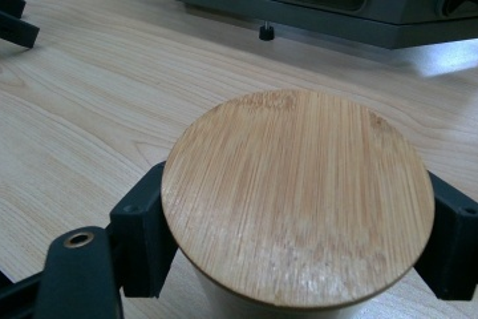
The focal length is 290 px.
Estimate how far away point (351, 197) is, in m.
0.07
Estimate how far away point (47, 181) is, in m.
0.18
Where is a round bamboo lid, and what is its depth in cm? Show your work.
Position in the image: (296, 192)
Opposite edges: (162, 199), (433, 199)
Size in pixels = 433 − 162 = 271 px
Actual size ≈ 6.5 cm
Depth = focal length × actual size / size in pixels = 290 × 6.5 / 271 = 7.0 cm
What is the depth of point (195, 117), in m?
0.22
